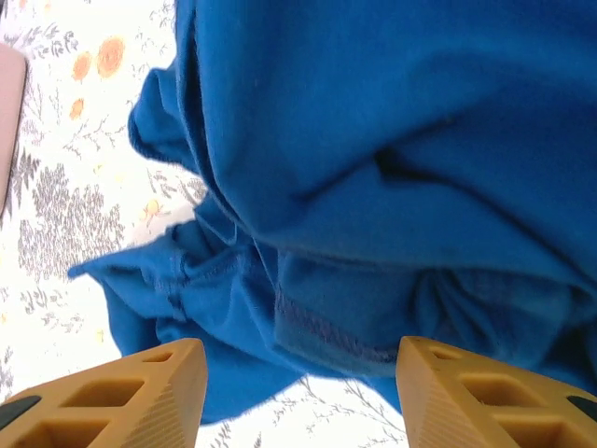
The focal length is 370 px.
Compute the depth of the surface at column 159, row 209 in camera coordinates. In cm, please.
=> 25.1cm
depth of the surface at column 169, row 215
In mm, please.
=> 245mm
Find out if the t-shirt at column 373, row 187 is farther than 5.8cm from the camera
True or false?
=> true
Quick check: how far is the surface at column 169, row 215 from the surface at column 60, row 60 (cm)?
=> 22.1cm
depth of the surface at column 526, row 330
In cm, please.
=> 9.5cm
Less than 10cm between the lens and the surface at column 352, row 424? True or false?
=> false
